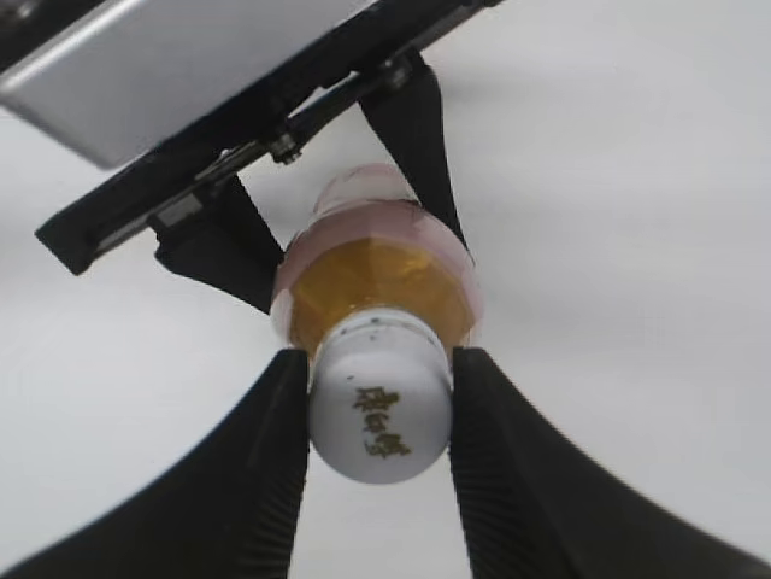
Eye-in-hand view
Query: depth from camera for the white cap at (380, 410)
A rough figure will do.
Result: 11 centimeters
